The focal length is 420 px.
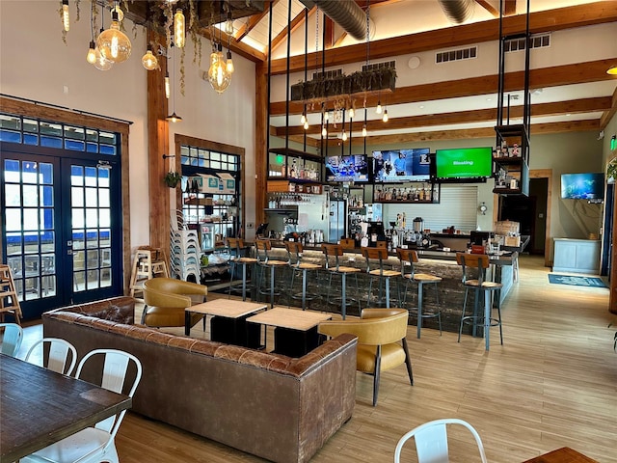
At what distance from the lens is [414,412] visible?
11.2 ft

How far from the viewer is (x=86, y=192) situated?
6719 millimetres

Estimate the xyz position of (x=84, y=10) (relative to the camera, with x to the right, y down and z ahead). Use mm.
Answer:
(-3487, -3442, 6477)

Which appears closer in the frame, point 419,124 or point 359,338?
point 359,338

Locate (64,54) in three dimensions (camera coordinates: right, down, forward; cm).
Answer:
(-365, -264, 622)

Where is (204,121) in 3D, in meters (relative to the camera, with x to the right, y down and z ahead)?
(-2.16, -2.30, 8.69)

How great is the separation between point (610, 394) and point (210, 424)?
11.7 ft

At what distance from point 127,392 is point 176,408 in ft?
1.75

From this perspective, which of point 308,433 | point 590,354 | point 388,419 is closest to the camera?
point 308,433

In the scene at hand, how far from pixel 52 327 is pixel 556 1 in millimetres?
8254

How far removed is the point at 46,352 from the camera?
3492 millimetres

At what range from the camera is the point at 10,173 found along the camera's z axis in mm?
5746

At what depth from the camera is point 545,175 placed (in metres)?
12.0

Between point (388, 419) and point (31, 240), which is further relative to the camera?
point (31, 240)

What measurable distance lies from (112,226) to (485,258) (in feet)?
19.3

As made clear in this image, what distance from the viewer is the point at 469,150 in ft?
25.0

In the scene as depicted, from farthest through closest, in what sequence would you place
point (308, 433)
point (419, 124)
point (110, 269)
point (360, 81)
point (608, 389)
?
point (419, 124), point (110, 269), point (360, 81), point (608, 389), point (308, 433)

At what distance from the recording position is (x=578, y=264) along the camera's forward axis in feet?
35.9

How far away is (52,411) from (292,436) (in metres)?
1.31

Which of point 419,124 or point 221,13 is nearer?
point 221,13

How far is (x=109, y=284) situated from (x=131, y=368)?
4516 mm

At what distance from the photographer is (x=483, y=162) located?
7.53m

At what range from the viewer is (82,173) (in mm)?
6656
